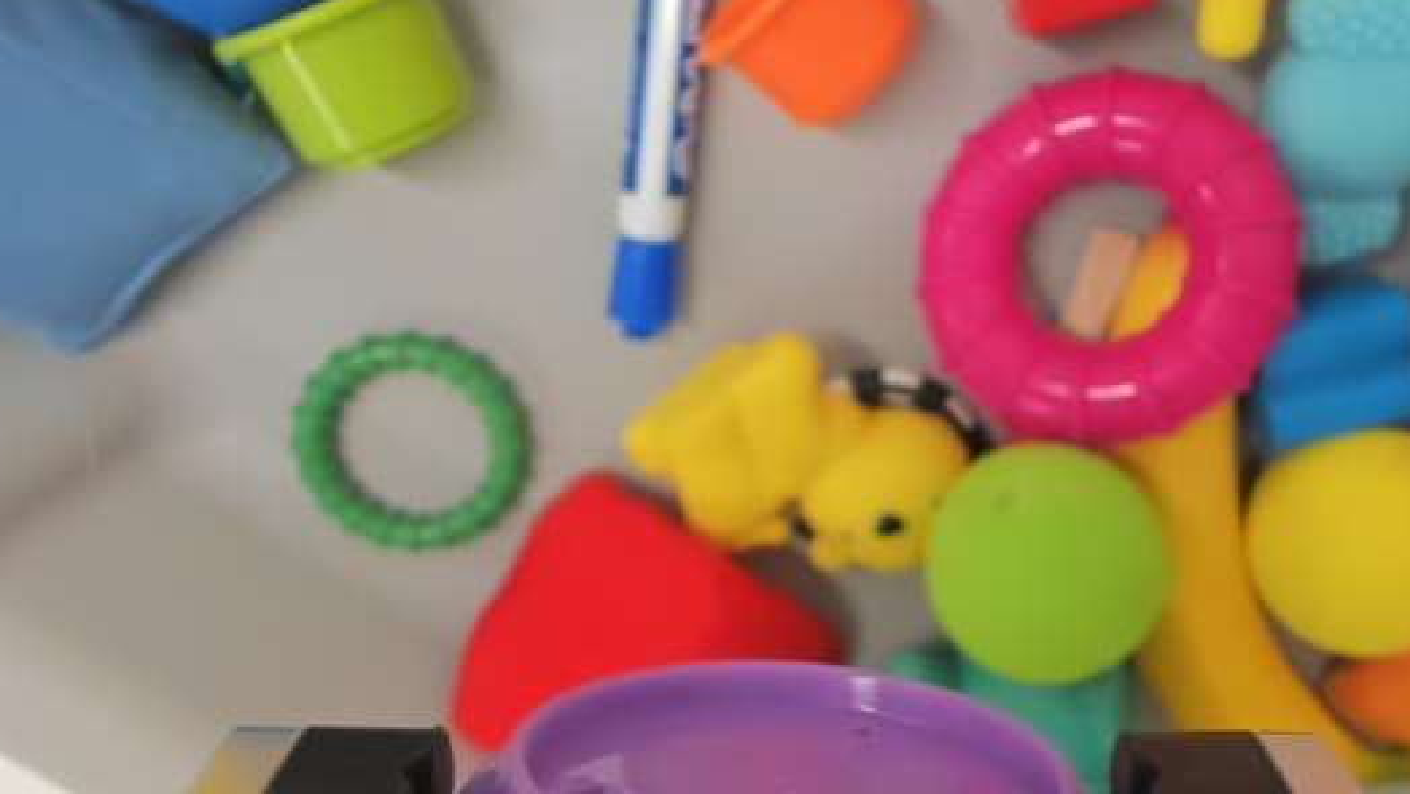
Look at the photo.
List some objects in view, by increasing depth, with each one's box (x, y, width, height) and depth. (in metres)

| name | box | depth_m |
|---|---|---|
| green ball | [926, 444, 242, 240] | 0.322 |
| pink ring toy | [920, 67, 380, 380] | 0.327 |
| yellow rubber toy | [624, 334, 345, 237] | 0.359 |
| green ring | [291, 331, 239, 218] | 0.381 |

